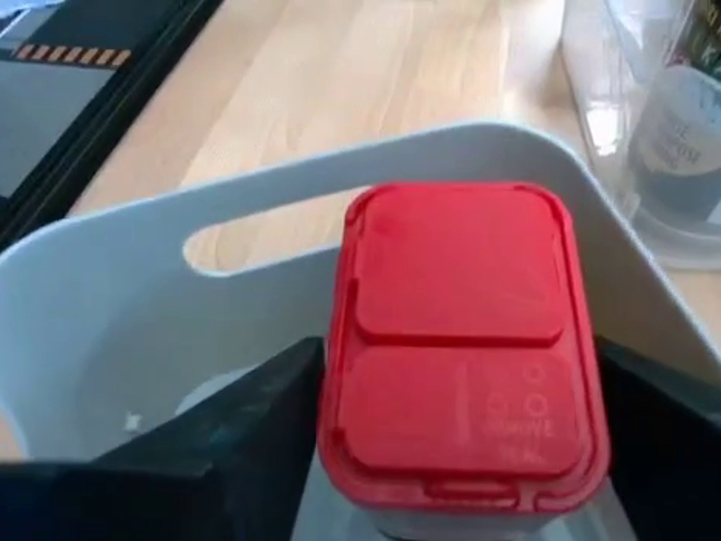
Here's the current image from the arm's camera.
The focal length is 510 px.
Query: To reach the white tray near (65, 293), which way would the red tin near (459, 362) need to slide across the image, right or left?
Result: Left.
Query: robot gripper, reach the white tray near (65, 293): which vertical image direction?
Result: Up.
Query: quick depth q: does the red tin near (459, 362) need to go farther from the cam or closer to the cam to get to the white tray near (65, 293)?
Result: Farther.
